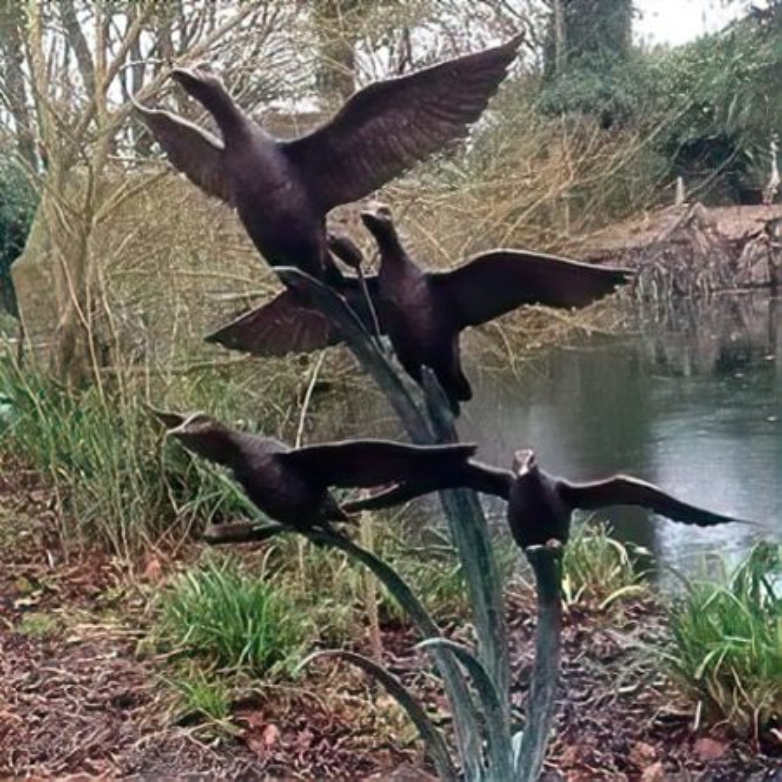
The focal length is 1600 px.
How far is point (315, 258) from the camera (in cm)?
249.1
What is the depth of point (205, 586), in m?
4.11
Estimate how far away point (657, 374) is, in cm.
498.8
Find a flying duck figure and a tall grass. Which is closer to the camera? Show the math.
Flying duck figure: at (430, 304), depth ≈ 250.9 cm
Tall grass: at (233, 619), depth ≈ 398.5 cm
Depths: 250.9 < 398.5
Answer: flying duck figure
